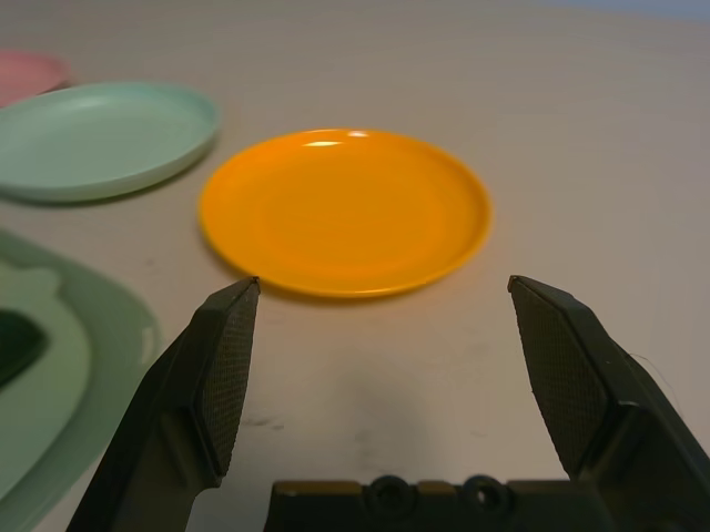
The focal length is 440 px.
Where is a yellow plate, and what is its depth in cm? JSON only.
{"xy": [336, 213], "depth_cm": 30.5}
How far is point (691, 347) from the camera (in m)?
0.228
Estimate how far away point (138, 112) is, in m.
0.410
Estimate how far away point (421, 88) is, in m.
0.474
